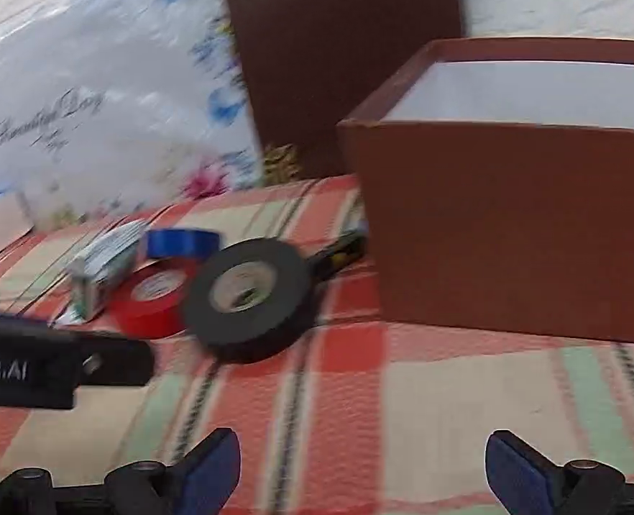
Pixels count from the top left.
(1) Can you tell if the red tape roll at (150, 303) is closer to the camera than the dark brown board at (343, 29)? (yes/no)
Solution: yes
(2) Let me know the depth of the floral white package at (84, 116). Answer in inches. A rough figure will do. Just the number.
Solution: 21
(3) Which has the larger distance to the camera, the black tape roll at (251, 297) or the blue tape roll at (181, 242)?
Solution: blue tape roll
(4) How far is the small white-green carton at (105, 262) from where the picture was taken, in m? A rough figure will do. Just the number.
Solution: 0.33
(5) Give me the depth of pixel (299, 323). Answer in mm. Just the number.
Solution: 275
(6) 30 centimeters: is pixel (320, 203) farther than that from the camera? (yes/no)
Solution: yes
